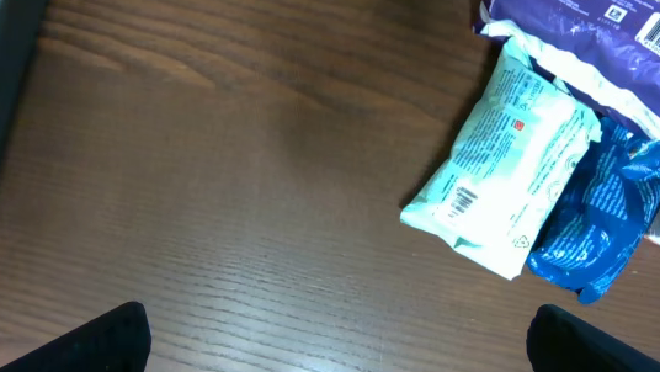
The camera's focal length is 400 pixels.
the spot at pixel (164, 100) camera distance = 0.259 m
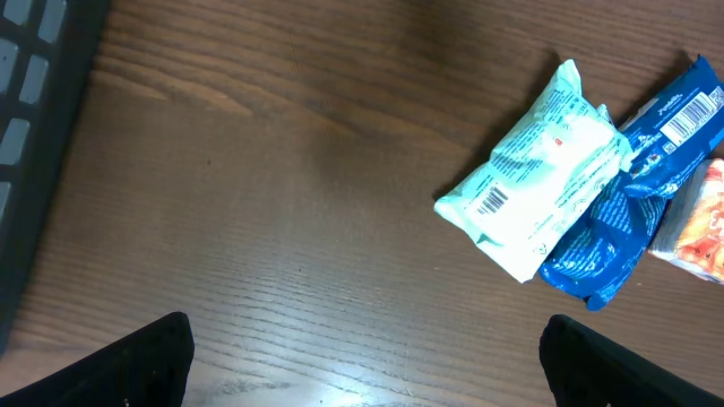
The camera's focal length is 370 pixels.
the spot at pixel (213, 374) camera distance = 0.257 m
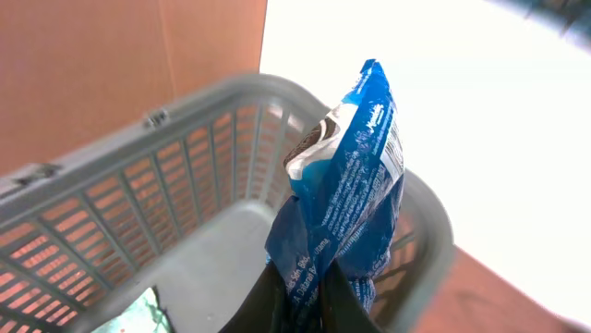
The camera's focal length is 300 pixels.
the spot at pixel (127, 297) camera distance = 0.411 m
